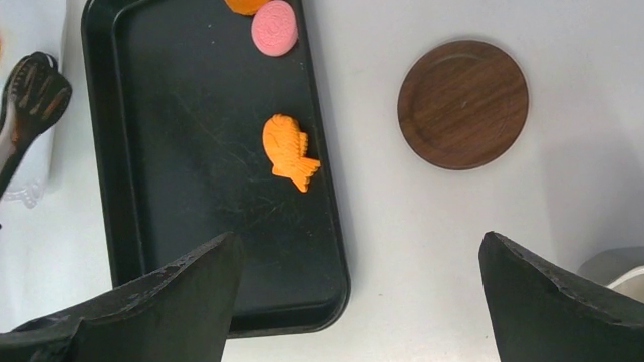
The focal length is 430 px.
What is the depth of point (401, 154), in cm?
31.9
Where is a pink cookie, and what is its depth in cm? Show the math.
Pixel: (272, 30)
Endpoints: (269, 2), (278, 56)
Size in the image = √((278 - 269)² + (56 - 2)²) = 55 px
Real size ≈ 4.5 cm
Distance = focal length · real size / size in the image = 430 · 4.5 / 55 = 35.2 cm
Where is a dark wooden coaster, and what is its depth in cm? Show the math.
Pixel: (463, 90)
Endpoints: (398, 105), (528, 105)
Size in the image = 528 - 398 = 130 px
Real size ≈ 8.8 cm
Distance = focal length · real size / size in the image = 430 · 8.8 / 130 = 29.1 cm
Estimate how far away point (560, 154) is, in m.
0.279
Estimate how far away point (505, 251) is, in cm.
12.3
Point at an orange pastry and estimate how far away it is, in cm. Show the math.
Pixel: (283, 139)
Endpoints: (272, 117), (306, 189)
Size in the image = √((306 - 272)² + (189 - 117)²) = 80 px
Real size ≈ 6.2 cm
Distance = focal length · real size / size in the image = 430 · 6.2 / 80 = 33.3 cm
